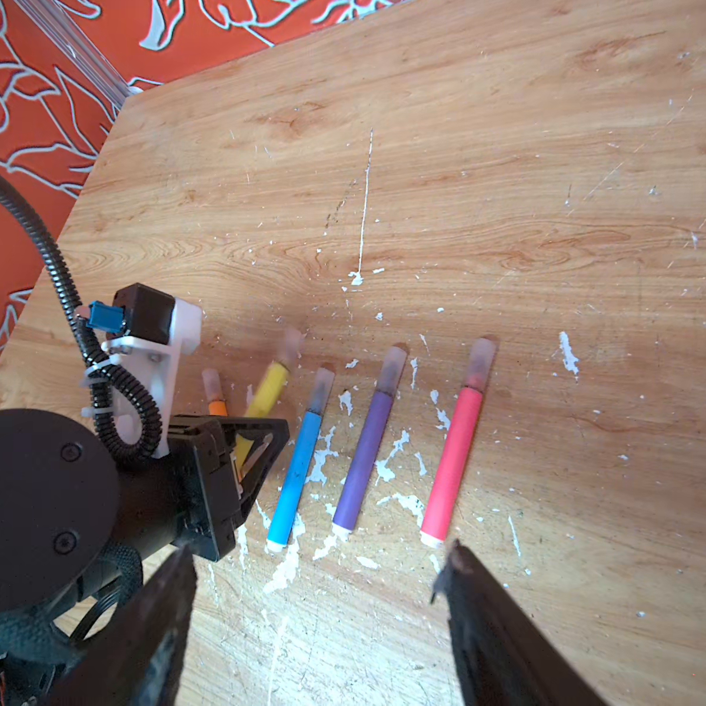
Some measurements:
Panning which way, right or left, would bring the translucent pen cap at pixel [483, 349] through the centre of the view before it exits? right
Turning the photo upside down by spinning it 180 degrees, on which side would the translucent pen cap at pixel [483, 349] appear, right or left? left
